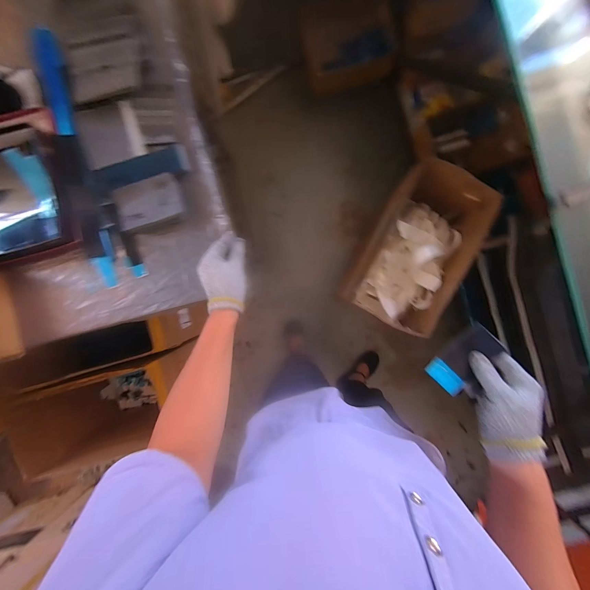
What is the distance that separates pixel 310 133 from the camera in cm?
142.1

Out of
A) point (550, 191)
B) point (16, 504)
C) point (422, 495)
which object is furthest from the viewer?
point (16, 504)

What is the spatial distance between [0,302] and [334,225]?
1.17 m

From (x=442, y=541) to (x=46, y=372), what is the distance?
4.210ft

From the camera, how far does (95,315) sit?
0.57 m

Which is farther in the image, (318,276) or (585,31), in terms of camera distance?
(318,276)

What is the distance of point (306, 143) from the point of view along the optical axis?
1433 millimetres

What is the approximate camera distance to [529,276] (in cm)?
120.6

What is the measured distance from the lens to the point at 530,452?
0.31 m

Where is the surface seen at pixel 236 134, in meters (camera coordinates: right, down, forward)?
(-0.281, -0.767, 1.260)

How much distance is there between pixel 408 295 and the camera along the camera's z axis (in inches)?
37.70

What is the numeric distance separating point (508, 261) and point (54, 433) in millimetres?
1931

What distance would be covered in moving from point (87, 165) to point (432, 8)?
1.40 metres

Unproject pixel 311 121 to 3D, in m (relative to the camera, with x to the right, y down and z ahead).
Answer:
(0.090, -0.916, 1.394)

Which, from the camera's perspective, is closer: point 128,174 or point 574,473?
point 128,174

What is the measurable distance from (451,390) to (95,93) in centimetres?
86.9

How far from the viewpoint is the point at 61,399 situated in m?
0.94

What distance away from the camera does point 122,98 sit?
0.56m

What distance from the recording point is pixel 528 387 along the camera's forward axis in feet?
1.08

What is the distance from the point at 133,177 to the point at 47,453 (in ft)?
3.36

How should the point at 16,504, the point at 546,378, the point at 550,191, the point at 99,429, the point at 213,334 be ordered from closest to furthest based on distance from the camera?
the point at 213,334 < the point at 550,191 < the point at 99,429 < the point at 546,378 < the point at 16,504

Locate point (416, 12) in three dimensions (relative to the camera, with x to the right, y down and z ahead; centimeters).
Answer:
(49.6, -115.2, 107.7)
